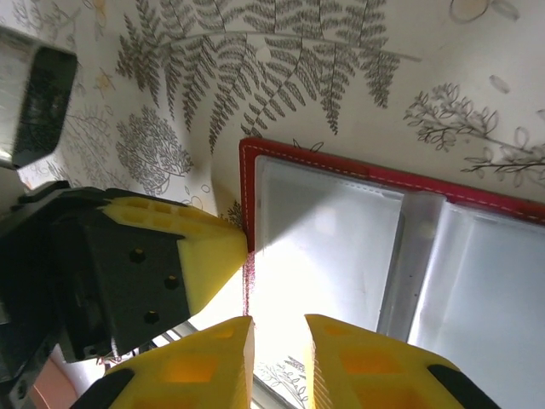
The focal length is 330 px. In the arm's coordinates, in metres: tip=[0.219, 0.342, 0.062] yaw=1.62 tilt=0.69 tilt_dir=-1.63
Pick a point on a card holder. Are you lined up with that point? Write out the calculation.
Card holder: pixel (255, 179)
Where the gripper would land, going straight down: (352, 263)
Gap right in the picture: about -0.050 m
Gap up in the picture: about 0.023 m
Picture right, in the arm's axes = (cos(yaw), sin(yaw)) = (cos(1.62), sin(1.62)) = (-0.049, 0.999)
Picture up, in the arm's axes = (-sin(yaw), cos(yaw)) = (-0.999, -0.049)
Move = gap right * picture right + gap up * picture up = -0.050 * (-0.049, 0.999) + 0.023 * (-0.999, -0.049) = (-0.021, -0.051) m
New position = tip + move = (0.219, 0.342) + (-0.021, -0.051) = (0.198, 0.291) m
Length of the move = sqrt((-0.021)^2 + (-0.051)^2) = 0.055 m
Lined up (within 0.02 m)? 0.055 >= 0.02, so no
